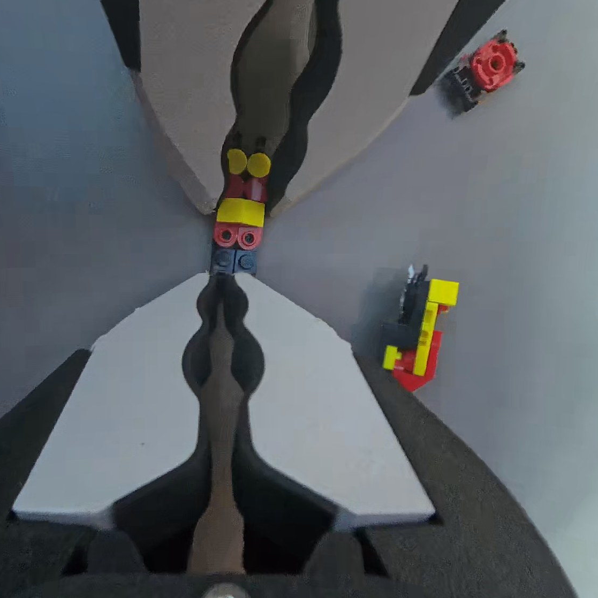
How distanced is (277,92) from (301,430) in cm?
12.4

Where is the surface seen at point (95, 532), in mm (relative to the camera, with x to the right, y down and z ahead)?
(-29, 33, 56)

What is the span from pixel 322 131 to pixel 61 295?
0.097 m

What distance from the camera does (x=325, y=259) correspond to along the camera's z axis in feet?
0.538

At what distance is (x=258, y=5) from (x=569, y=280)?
0.548 ft

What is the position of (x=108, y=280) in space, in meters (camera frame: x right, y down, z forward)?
(-0.066, -0.006, 0.139)

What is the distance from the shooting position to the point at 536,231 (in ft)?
0.629

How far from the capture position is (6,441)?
0.212 feet

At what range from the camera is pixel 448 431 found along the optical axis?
8.2cm

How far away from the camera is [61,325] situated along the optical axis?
0.440 feet

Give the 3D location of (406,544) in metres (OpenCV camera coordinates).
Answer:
(0.014, 0.034, 0.063)

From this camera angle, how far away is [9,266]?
5.05 inches

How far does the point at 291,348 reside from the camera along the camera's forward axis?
0.097 meters

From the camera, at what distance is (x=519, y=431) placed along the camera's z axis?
0.193 meters

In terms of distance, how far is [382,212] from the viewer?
17.0cm

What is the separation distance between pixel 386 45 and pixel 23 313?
0.129m
